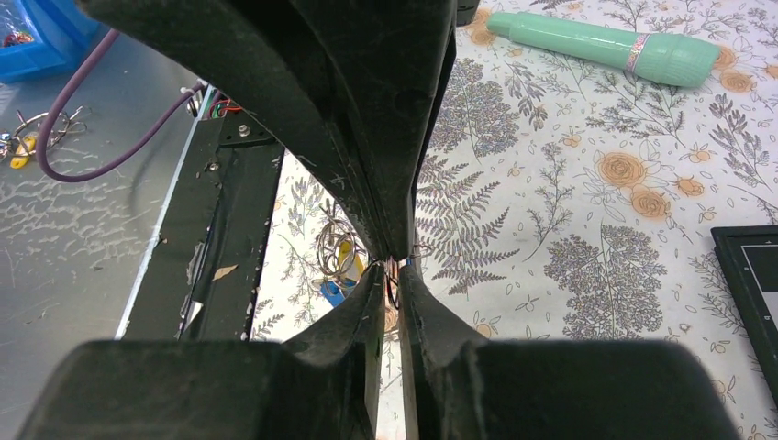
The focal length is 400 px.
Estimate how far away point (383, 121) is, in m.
0.089
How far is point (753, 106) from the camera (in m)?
0.370
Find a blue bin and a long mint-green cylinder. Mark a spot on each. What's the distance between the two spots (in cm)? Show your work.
Blue bin: at (63, 31), depth ≈ 58.2 cm
Long mint-green cylinder: at (673, 59), depth ≈ 37.0 cm
Difference across the image ≈ 76.4 cm
Depth difference = 58.2 - 37.0 = 21.2 cm
Distance = √(difference across the image² + depth difference²) = √(76.4² + 21.2²) = 79.3 cm
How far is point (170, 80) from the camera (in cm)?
54.9
